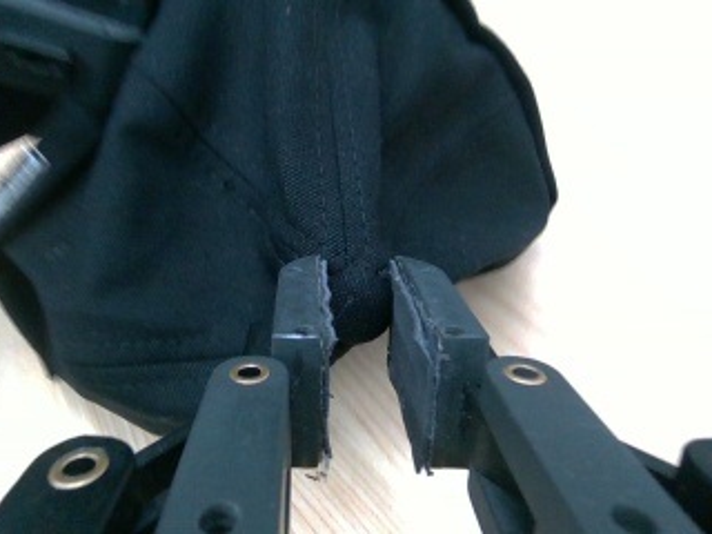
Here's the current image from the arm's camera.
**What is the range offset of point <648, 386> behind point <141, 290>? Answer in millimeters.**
53 millimetres.

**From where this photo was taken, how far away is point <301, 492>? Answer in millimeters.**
161 millimetres.

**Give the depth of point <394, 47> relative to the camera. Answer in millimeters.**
126 millimetres.

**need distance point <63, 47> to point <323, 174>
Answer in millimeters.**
70 millimetres.

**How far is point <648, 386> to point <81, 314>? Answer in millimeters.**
183 millimetres.

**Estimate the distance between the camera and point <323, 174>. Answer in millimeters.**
109 millimetres.

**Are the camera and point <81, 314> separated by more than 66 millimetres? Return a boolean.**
True

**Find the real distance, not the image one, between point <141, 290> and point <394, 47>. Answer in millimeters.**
91 millimetres.

